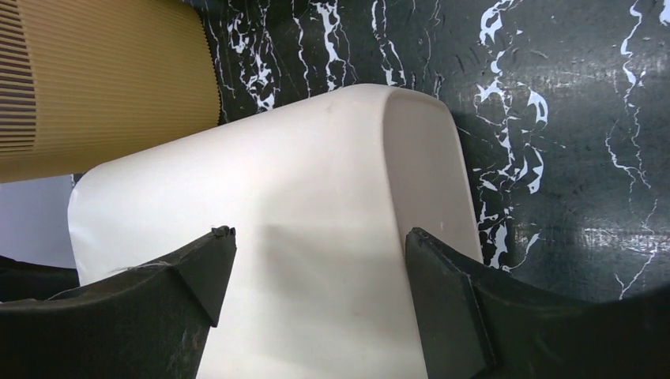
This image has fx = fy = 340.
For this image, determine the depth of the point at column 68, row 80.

Approximately 30.2cm.

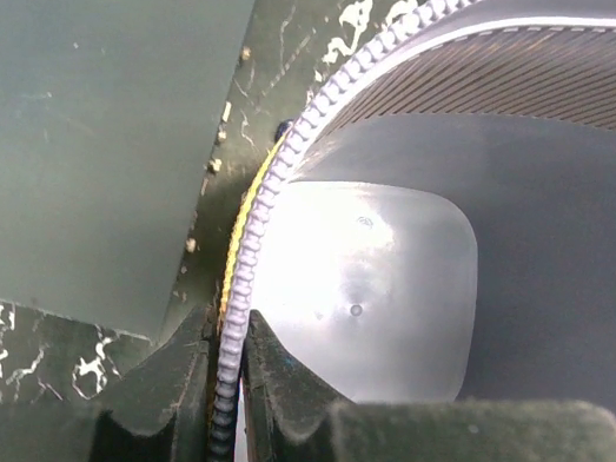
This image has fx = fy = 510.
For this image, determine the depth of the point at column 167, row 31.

Approximately 37.4cm.

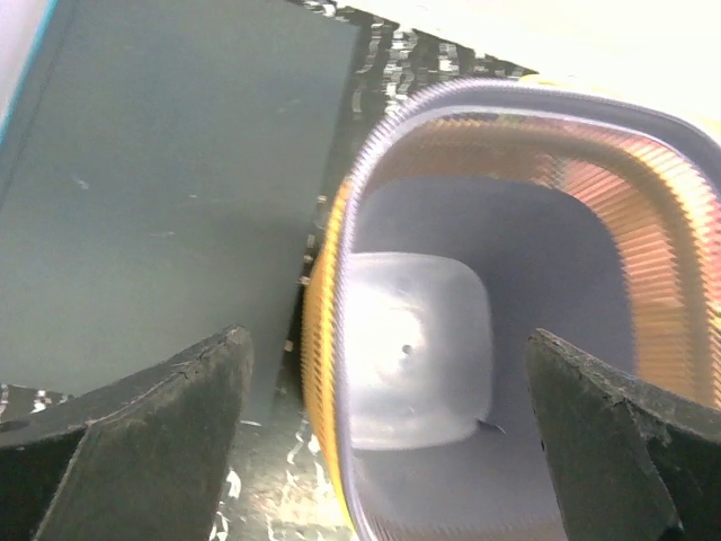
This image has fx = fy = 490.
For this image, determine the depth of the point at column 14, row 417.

Approximately 46.0cm.

